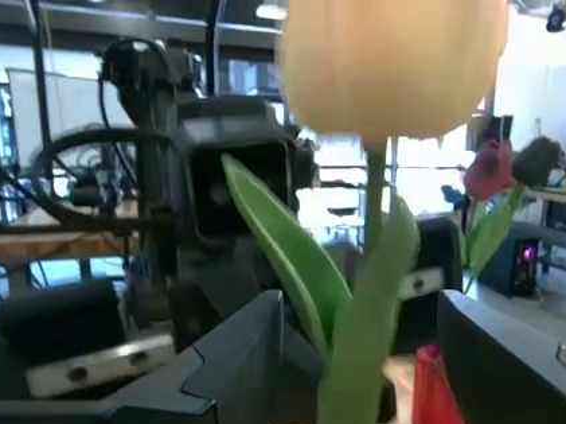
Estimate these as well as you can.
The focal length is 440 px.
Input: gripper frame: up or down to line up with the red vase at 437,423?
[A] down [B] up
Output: [A]
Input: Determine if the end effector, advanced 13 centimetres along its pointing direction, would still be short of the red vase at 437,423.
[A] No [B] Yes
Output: [B]
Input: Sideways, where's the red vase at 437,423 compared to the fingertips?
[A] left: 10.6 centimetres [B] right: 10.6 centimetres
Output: [B]
